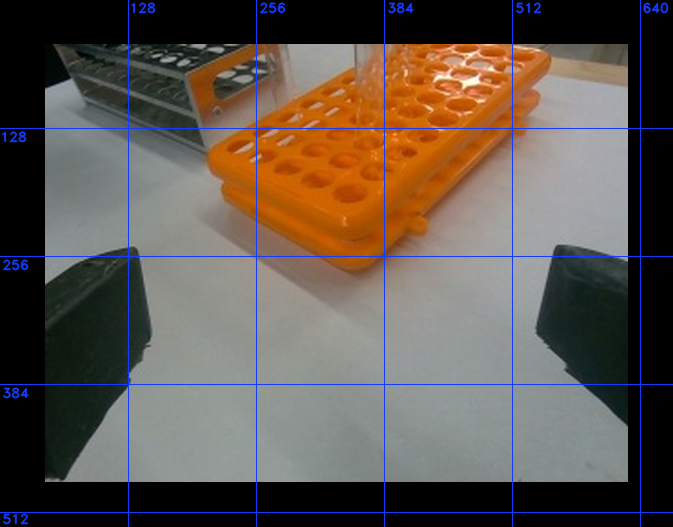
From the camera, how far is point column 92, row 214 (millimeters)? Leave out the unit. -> 291
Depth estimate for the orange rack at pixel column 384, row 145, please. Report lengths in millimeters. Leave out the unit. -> 232
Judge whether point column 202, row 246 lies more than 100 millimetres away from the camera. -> Yes
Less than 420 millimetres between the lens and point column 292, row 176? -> Yes
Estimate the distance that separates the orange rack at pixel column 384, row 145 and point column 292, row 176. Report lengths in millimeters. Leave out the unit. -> 58
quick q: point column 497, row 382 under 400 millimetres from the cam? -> Yes
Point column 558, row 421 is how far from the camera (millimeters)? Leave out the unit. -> 165
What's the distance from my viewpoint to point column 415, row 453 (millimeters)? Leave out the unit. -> 159
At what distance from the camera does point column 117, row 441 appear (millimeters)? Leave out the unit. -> 169
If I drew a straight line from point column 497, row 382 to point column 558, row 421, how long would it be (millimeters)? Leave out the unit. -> 26
